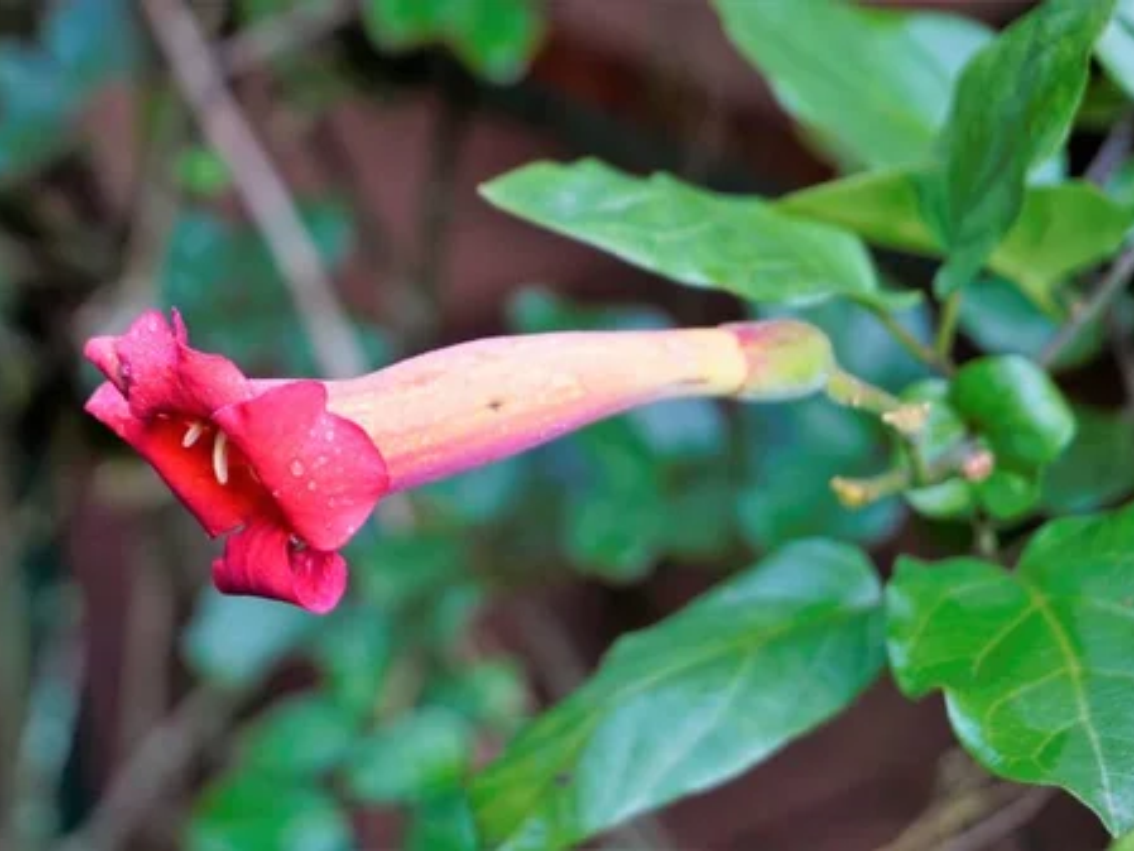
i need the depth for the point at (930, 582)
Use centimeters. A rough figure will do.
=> approximately 21cm
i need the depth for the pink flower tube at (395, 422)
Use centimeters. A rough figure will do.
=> approximately 20cm
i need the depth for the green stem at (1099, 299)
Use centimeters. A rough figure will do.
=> approximately 24cm
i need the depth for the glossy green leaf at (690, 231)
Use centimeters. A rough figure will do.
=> approximately 22cm
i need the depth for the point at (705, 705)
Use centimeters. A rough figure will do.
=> approximately 22cm
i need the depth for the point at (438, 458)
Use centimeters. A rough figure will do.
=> approximately 20cm
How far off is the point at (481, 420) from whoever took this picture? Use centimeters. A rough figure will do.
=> approximately 21cm
